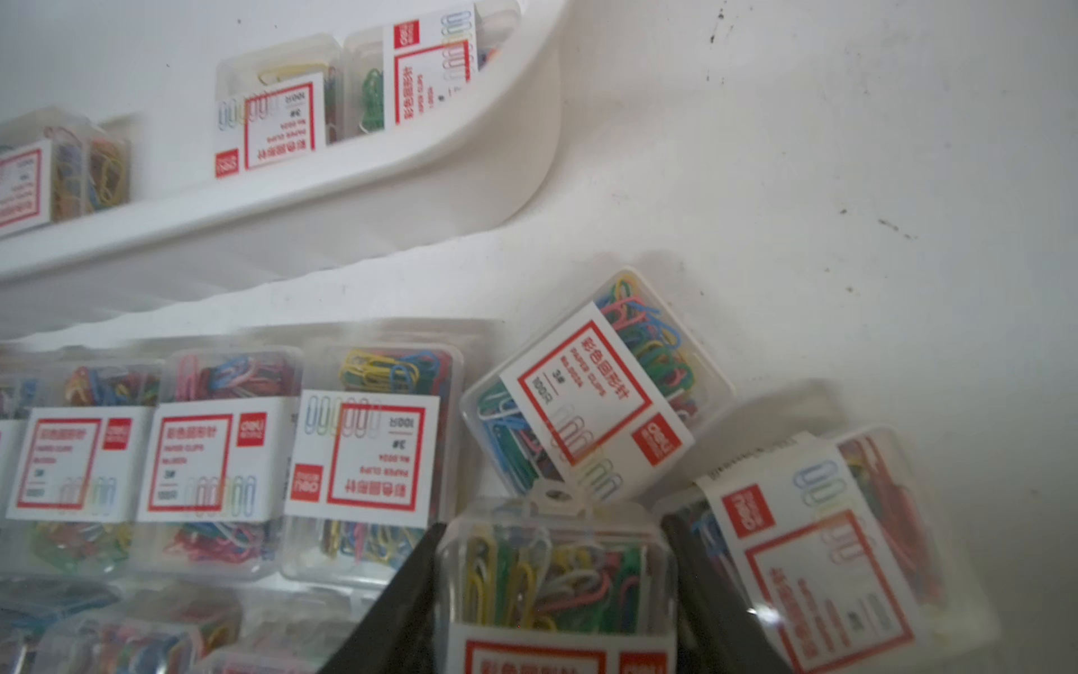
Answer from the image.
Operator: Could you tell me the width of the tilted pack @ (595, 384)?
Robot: 6.9 cm
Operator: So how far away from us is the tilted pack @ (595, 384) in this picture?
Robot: 11.2 cm
